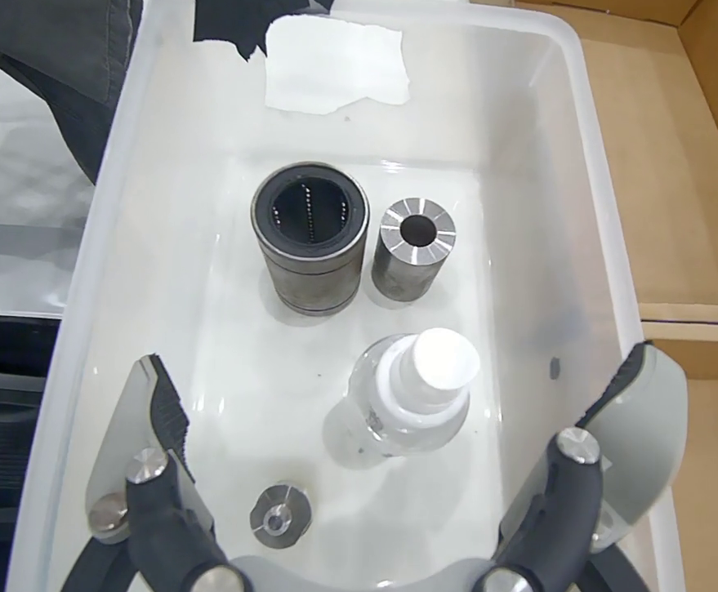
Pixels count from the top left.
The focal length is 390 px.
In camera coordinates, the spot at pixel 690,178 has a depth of 280 mm.
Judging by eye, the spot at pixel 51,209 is 892 mm from the camera.
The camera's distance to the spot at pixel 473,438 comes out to 208 mm.
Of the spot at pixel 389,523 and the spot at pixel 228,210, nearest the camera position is the spot at pixel 389,523.
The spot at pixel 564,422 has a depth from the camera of 158 mm.
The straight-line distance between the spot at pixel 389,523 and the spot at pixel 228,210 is 207 mm.
